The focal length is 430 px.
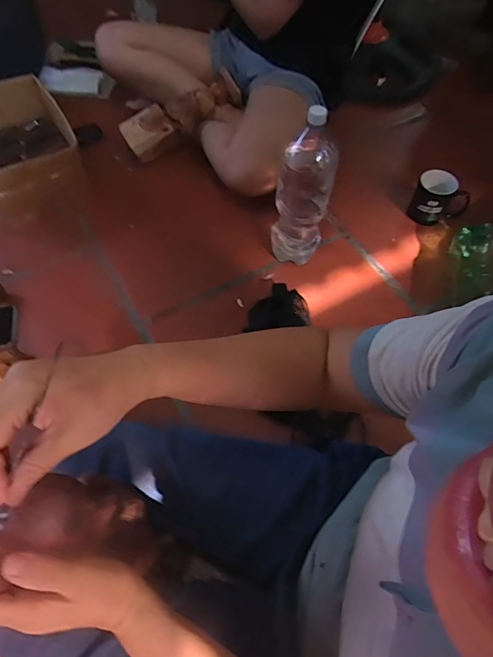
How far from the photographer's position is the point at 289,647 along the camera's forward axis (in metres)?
0.428

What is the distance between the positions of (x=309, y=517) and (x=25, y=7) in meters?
1.446

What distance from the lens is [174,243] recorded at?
3.275 ft

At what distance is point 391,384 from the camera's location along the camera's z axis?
1.085ft

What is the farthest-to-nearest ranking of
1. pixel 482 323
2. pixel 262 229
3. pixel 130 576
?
1. pixel 262 229
2. pixel 130 576
3. pixel 482 323

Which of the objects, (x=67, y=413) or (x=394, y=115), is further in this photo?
(x=394, y=115)

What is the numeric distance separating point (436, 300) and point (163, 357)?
2.418 ft

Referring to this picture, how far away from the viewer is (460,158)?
1304 millimetres

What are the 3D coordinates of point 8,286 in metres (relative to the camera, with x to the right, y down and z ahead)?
(-0.492, -0.087, 0.896)

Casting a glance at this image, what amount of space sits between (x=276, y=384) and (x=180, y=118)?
87.9 cm

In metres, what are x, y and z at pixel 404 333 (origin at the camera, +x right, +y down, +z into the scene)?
(0.126, 0.004, 0.346)

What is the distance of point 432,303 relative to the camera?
2.959ft

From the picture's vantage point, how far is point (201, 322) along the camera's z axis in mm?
864

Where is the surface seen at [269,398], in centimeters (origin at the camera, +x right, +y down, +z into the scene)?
(2.0, 6.3, 39.1)

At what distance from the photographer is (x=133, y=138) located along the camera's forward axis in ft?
3.356

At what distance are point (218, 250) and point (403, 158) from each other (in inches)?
26.97

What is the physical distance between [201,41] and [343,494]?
1102mm

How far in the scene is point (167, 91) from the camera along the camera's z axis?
42.74 inches

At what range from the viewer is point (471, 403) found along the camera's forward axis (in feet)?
0.854

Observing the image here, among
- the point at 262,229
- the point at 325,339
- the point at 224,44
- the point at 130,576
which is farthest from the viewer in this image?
the point at 224,44

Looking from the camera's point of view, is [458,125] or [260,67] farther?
[458,125]

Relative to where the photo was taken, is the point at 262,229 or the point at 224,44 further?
the point at 224,44

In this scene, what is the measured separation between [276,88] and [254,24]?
0.521ft
